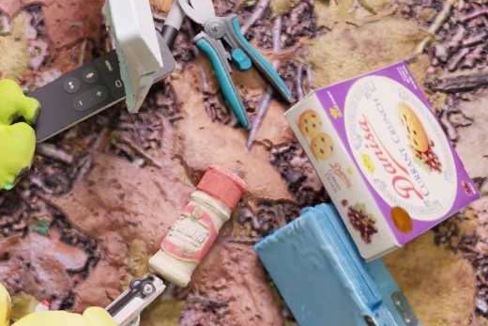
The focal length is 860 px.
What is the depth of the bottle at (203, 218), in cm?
75.4
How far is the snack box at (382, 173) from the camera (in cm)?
74.1
